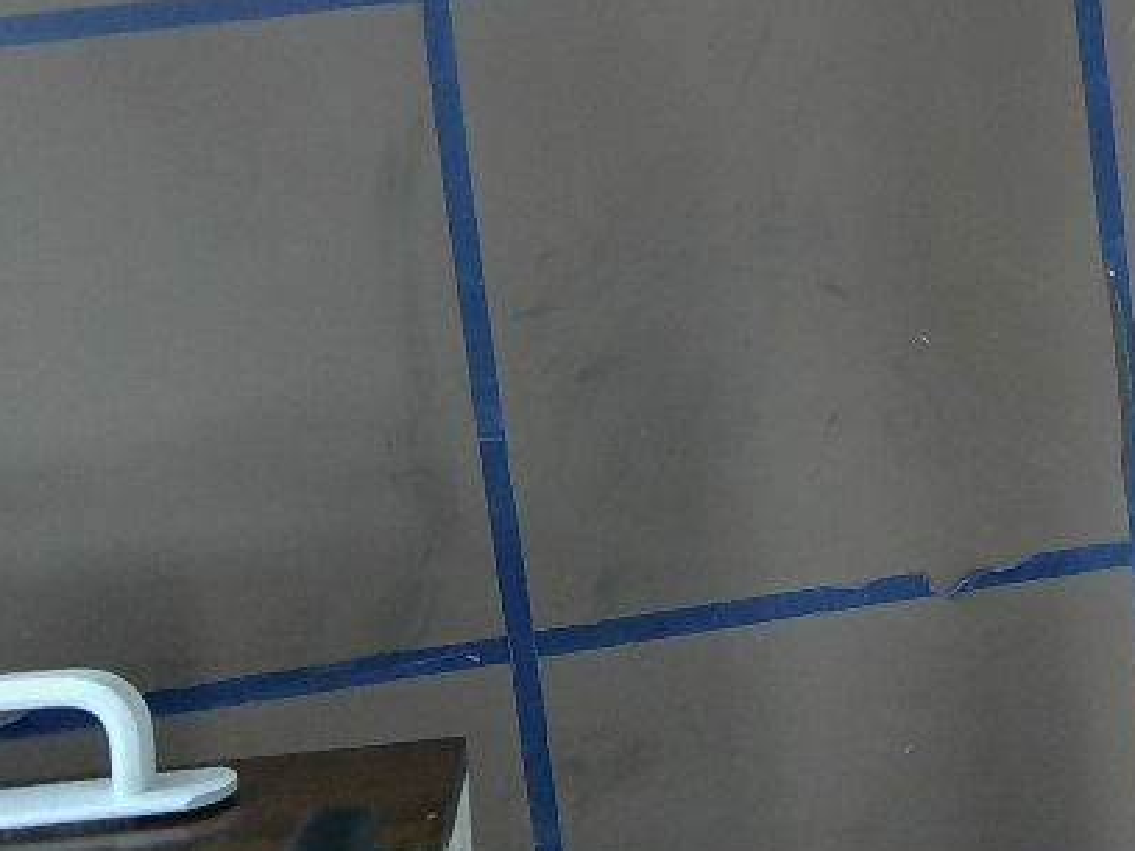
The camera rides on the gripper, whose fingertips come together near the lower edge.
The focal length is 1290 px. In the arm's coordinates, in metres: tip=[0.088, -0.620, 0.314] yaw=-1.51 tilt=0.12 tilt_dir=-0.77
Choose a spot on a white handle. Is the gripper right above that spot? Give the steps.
White handle: pixel (140, 791)
Going straight down, the gripper lands at: (628, 504)
Gap right in the picture ~ -0.128 m
Gap up in the picture ~ -0.048 m
Picture right, in the arm's axes = (cos(yaw), sin(yaw)) = (cos(-1.51), sin(-1.51)) = (0.061, -0.998)
Picture up, in the arm's axes = (-sin(yaw), cos(yaw)) = (0.998, 0.061)
Move = gap right * picture right + gap up * picture up = -0.128 * (0.061, -0.998) + (-0.048) * (0.998, 0.061) = (-0.056, 0.125) m
Target = tip + move = (0.088, -0.620) + (-0.056, 0.125) = (0.032, -0.495) m
Length of the move = sqrt((-0.056)**2 + 0.125**2) = 0.137 m
Lined up (within 0.02 m)? 0.137 >= 0.02, so no
